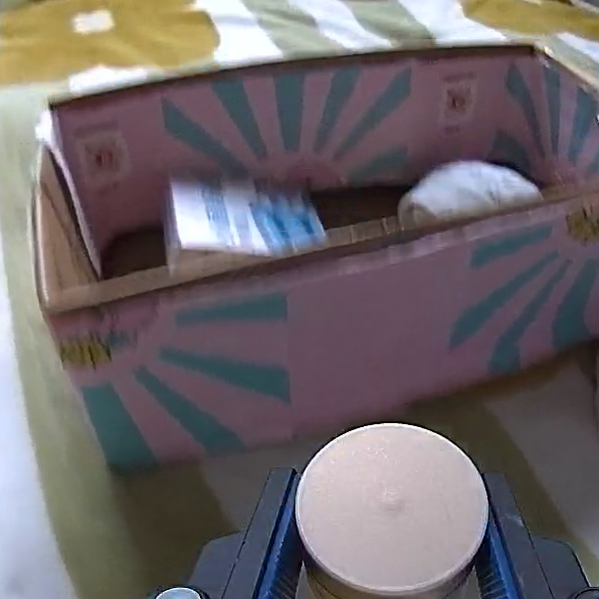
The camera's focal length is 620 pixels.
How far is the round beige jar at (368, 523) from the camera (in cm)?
9.8
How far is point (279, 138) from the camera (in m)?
0.352
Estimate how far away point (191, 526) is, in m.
0.241
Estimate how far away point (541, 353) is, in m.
0.320
